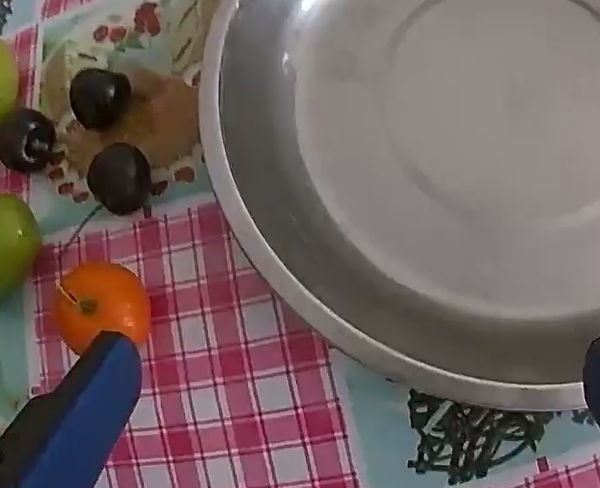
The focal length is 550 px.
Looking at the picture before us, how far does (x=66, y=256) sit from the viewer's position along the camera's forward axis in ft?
0.712

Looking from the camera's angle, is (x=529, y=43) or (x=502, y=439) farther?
(x=529, y=43)

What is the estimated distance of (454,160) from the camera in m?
0.193

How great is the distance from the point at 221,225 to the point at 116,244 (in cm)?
4.6

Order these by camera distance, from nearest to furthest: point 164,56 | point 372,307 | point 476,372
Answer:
point 476,372, point 372,307, point 164,56

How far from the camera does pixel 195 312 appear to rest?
0.200 m

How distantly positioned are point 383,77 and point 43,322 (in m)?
0.173

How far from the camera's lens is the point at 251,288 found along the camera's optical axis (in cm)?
19.8

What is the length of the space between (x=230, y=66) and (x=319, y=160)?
48 millimetres

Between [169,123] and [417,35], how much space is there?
0.109 metres

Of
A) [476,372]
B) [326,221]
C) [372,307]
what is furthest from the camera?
[326,221]

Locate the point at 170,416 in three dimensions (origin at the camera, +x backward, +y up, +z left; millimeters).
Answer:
(-192, -64, 48)

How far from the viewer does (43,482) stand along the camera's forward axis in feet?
0.226

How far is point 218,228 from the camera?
0.206 m

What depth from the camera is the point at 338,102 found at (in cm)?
20.6

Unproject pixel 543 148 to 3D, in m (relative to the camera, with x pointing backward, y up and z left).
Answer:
(-0.187, 0.035, -0.090)

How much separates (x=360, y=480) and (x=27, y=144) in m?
0.187

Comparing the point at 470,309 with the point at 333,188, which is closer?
the point at 470,309

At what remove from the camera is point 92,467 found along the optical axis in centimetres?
8.5

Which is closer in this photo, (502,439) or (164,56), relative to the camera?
(502,439)

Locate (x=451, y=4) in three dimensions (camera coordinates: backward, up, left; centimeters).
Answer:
(-20.7, 10.0, -6.2)

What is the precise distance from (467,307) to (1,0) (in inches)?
11.87

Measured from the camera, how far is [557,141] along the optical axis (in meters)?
0.186
